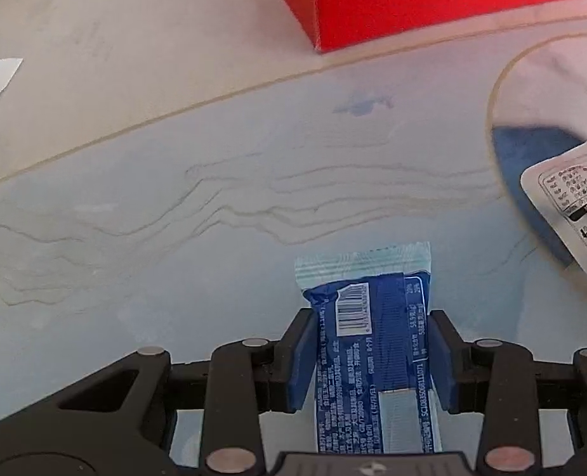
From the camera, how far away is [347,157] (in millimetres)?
246

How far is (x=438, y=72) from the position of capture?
0.272 m

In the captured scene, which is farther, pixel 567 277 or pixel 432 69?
pixel 432 69

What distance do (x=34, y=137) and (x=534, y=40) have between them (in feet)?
1.173

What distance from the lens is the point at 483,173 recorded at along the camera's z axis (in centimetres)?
23.1

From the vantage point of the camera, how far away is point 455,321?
19.4 cm

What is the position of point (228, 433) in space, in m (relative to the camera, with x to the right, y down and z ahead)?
(-0.011, 0.031, 0.071)

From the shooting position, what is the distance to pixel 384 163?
9.49 inches

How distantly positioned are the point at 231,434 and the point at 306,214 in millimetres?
168

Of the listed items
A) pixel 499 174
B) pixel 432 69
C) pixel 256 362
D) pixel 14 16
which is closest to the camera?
pixel 256 362

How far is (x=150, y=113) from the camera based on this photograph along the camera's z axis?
28.3cm

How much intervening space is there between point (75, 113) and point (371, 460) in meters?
0.307

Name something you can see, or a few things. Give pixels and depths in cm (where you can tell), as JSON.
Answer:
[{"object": "blue snack packet", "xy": [369, 329]}, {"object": "round table", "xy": [154, 178], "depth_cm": 25.6}]

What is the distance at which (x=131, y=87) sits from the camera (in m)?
0.299

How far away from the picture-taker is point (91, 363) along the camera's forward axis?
206mm

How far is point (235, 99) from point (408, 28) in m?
0.128

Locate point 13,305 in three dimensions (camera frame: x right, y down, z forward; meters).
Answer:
(-0.156, 0.039, 0.227)

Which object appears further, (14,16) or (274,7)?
(14,16)
